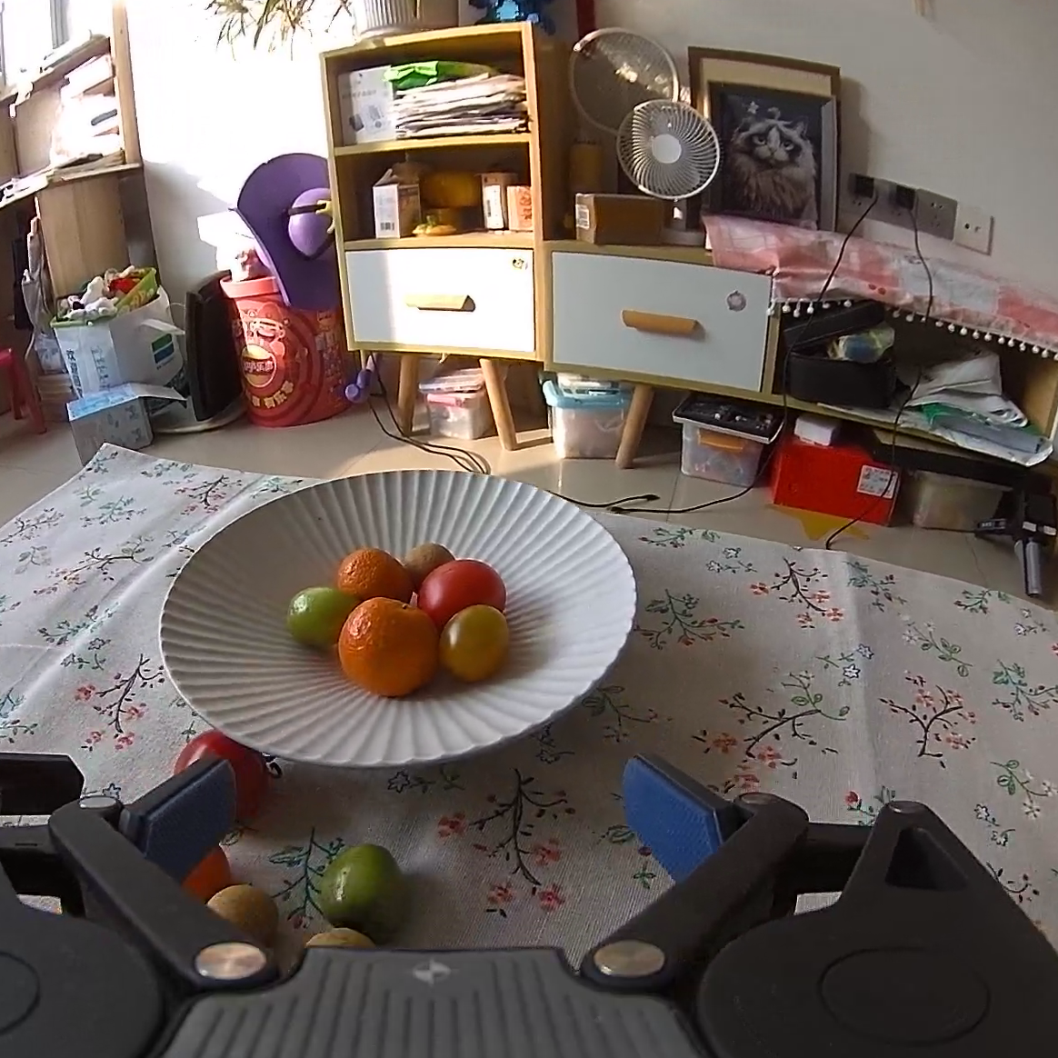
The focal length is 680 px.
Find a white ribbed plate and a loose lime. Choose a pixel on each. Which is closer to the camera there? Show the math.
White ribbed plate: at (252, 678), depth ~ 27.0 cm
Loose lime: at (363, 887), depth ~ 19.4 cm
Comparison: 19.4 < 27.0
Closer: loose lime
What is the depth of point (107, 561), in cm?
39.8
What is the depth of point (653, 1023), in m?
0.047
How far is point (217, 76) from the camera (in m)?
1.204
